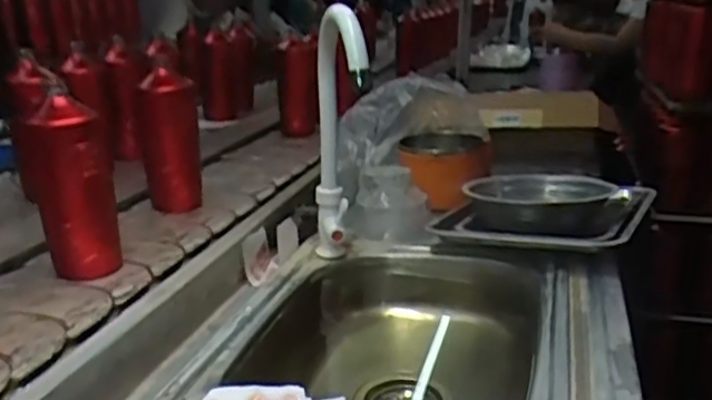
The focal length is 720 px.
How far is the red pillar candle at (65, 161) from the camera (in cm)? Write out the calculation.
Edge pixels: (44, 67), (92, 280)
Actual span ≈ 24.4 cm
Apparent span = √((92 - 44)² + (280 - 67)²) = 218 px
Distance from the camera = focal length × actual span / apparent span = 720 × 24.4 / 218 = 80.6 cm
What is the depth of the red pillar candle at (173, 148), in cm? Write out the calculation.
Edge pixels: (165, 66), (175, 213)
Actual span ≈ 21.3 cm
Apparent span = √((175 - 165)² + (213 - 66)²) = 147 px
Distance from the camera = focal length × actual span / apparent span = 720 × 21.3 / 147 = 104.3 cm
